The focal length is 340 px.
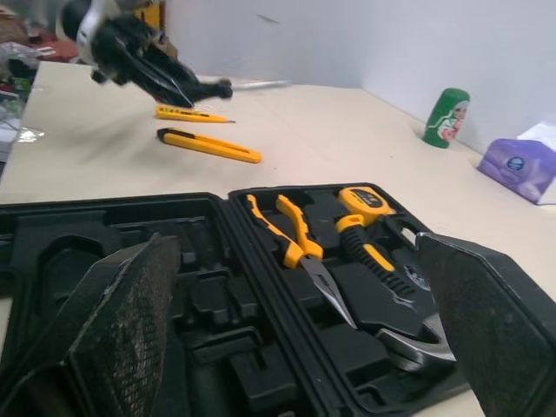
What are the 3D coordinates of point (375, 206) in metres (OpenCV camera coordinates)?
(0.101, -0.004, 0.353)

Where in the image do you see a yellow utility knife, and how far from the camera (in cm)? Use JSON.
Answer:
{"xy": [208, 145], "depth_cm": 45.8}

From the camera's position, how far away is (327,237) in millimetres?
305

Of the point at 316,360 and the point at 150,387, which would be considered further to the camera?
the point at 316,360

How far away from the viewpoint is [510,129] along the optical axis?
63.7 cm

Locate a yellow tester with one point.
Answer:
(192, 114)

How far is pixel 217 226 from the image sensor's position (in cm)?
29.2

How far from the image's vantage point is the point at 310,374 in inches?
7.42

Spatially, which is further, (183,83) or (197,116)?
(197,116)

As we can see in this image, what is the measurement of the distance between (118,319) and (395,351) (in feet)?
0.663

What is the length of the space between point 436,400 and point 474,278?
15.2cm

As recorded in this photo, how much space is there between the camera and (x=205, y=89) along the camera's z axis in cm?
33.3

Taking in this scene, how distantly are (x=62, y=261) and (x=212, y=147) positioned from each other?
0.830 feet

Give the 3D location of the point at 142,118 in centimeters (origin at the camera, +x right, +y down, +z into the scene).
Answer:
(-20.5, -13.8, 51.5)

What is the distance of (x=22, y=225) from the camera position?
254 millimetres

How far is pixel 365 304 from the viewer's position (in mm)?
241

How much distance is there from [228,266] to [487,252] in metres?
0.214

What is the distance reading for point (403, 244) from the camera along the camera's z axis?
31.4cm

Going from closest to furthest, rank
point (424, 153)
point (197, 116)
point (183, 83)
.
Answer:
1. point (183, 83)
2. point (197, 116)
3. point (424, 153)
